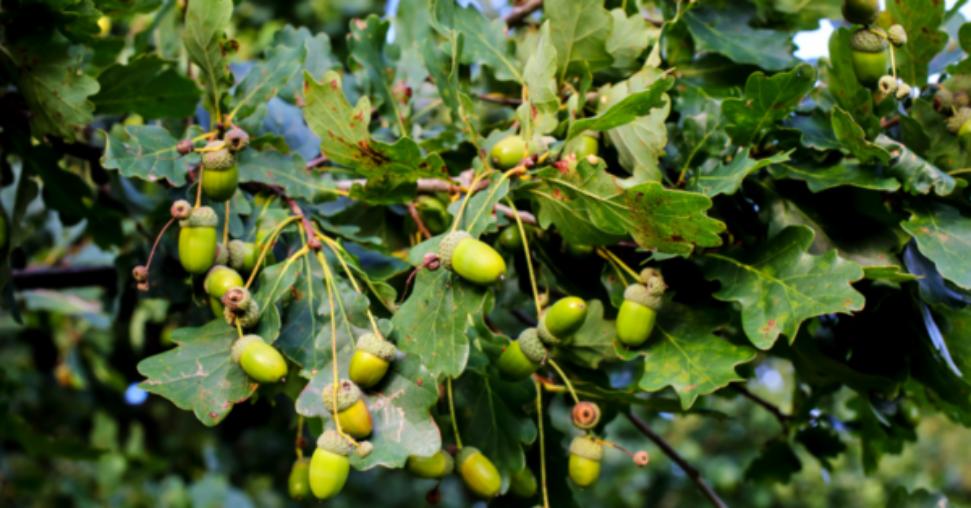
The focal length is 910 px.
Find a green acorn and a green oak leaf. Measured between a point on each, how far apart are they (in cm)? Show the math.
Green acorn: at (330, 465), depth: about 34.6 cm
Green oak leaf: at (623, 209), depth: about 34.8 cm
Offset across the image: about 14.7 cm
Depth offset = 34.8 - 34.6 = 0.2 cm
Distance = sqrt(offset across the image^2 + depth offset^2) = sqrt(14.7^2 + 0.2^2) = 14.7 cm
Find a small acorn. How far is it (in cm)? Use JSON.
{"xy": [640, 309], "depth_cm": 38.0}
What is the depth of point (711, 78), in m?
0.476
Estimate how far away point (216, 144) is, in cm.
40.0
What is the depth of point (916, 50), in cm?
41.4
